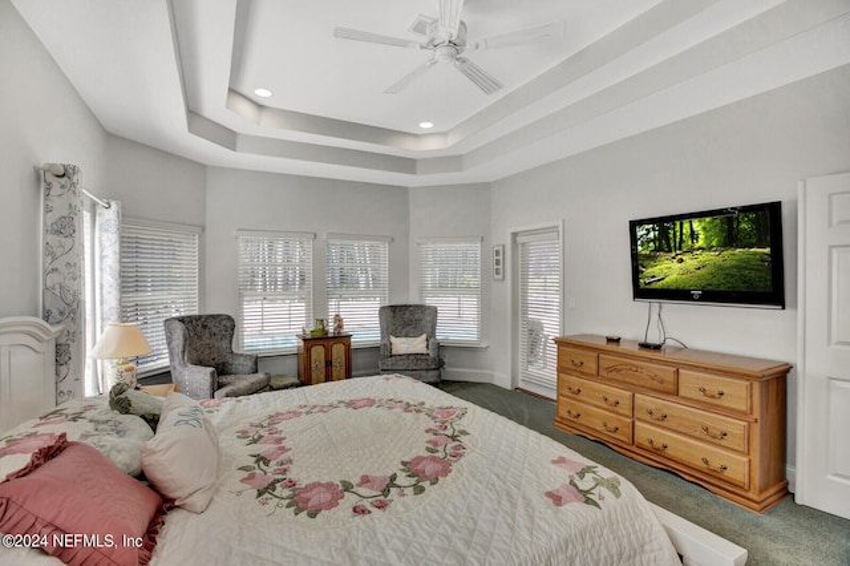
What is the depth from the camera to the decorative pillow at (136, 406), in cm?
179.2
